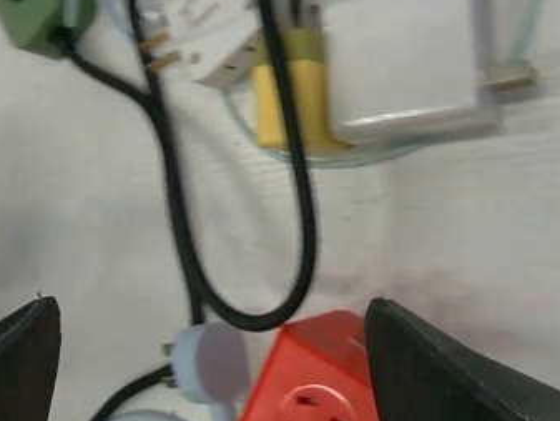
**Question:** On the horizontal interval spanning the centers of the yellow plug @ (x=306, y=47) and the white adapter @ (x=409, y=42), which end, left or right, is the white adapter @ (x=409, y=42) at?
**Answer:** Right

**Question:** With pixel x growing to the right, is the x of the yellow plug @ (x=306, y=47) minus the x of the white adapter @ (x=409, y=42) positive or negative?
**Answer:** Negative

